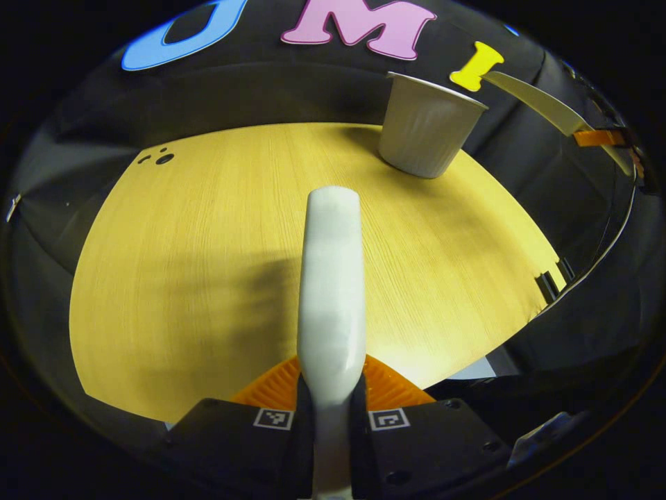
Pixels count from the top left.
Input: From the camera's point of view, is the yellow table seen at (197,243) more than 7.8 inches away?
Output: Yes.
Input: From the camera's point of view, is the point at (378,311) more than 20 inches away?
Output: No.
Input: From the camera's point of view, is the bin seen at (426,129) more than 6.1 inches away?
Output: Yes.
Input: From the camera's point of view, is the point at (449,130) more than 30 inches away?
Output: No.
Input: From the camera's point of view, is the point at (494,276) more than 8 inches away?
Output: Yes.
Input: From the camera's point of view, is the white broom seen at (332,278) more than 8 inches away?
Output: No.
